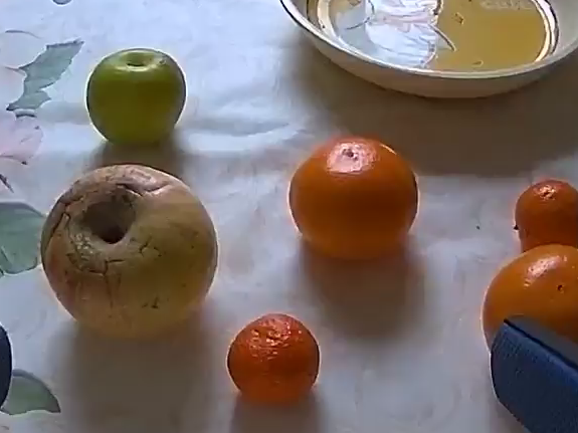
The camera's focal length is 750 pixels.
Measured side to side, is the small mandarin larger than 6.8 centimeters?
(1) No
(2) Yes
1
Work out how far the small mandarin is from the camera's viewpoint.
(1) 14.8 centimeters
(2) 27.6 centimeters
2
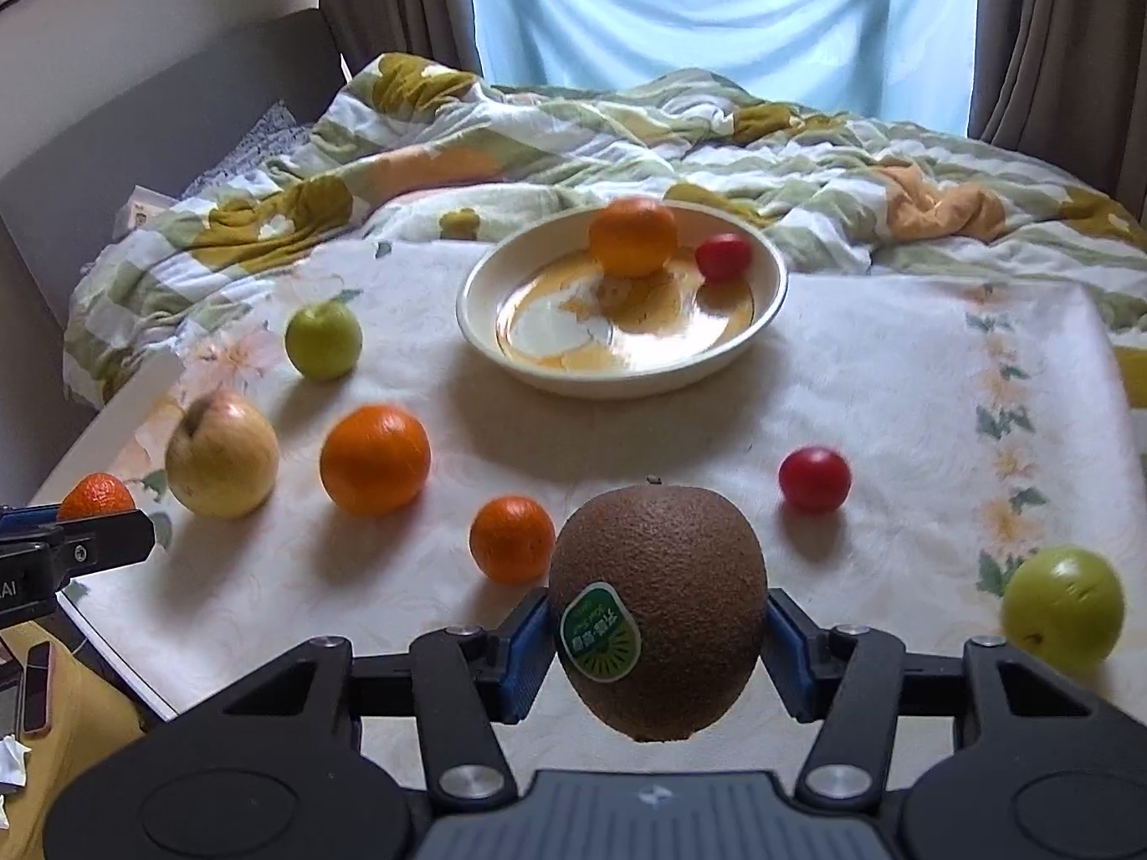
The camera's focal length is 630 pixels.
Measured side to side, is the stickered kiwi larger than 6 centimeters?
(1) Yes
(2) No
2
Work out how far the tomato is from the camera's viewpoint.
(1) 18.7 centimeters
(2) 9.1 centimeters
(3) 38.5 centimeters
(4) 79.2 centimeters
3
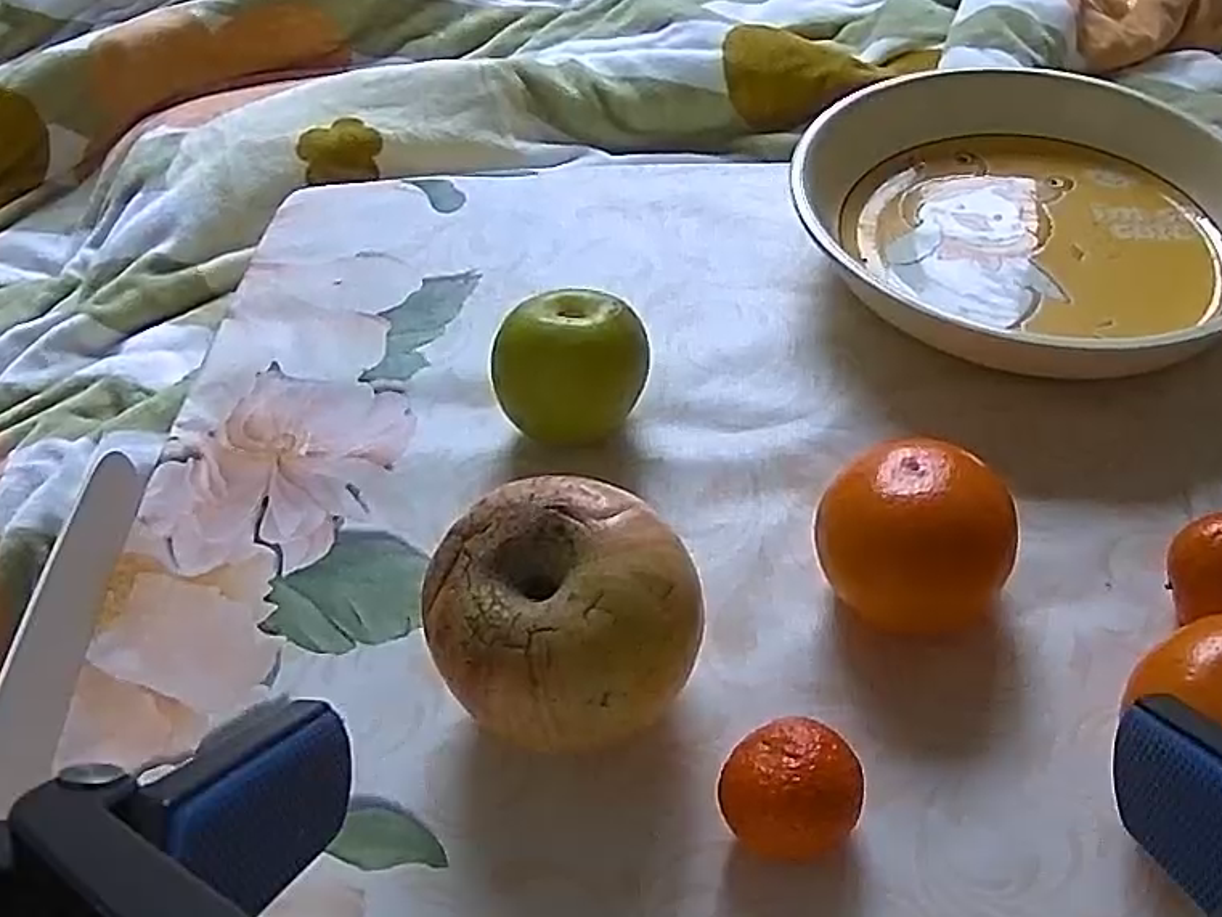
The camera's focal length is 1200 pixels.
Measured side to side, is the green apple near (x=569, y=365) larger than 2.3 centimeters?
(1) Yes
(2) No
1
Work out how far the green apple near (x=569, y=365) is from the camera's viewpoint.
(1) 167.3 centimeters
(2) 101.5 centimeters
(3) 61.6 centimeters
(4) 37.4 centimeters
4
